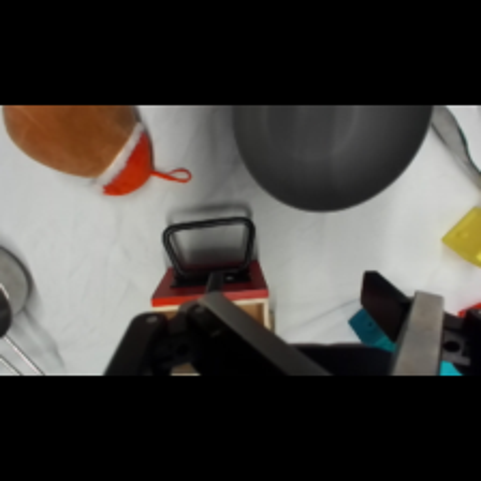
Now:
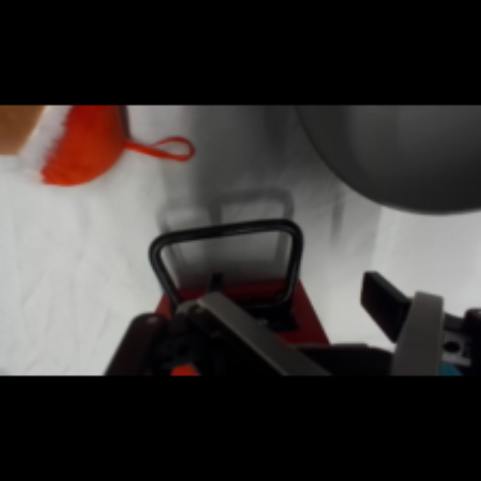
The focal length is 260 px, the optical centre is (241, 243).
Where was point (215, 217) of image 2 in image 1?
[203, 216]
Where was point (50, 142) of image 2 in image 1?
[118, 172]
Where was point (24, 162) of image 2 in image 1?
[98, 181]
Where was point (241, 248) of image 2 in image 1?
[220, 237]
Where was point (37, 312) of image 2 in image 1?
[79, 283]
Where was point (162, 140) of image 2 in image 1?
[172, 170]
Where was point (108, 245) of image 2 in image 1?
[133, 235]
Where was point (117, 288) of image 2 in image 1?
[136, 265]
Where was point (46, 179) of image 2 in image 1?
[105, 191]
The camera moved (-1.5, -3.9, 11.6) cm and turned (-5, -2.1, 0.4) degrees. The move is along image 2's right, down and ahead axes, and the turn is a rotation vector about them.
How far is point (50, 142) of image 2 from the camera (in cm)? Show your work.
Match in image 1: (118, 172)
Lens distortion: small
Without the rotation = (118, 172) rotated by (5, 2.1, -0.4) degrees = (126, 149)
Shift in x = 126 − 50 = 76 px
Pixels from centre = 126 − 241 = -115 px
Depth = (focal length × move right − pixels from centre × move ahead) / shift = (260 × (-1.5) − (-115) × 11.6) / 76 = (-390 − (-1334)) / 76 = 944 / 76 = 12.4 cm
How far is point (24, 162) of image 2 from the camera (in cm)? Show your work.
Match in image 1: (98, 181)
Lens distortion: small
Without the rotation = (98, 181) rotated by (5, 2.1, -0.4) degrees = (106, 159)
Shift in x = 106 − 24 = 82 px
Pixels from centre = 106 − 241 = -135 px
Depth = (focal length × move right − pixels from centre × move ahead) / shift = (260 × (-1.5) − (-135) × 11.6) / 82 = (-390 − (-1566)) / 82 = 1176 / 82 = 14.3 cm
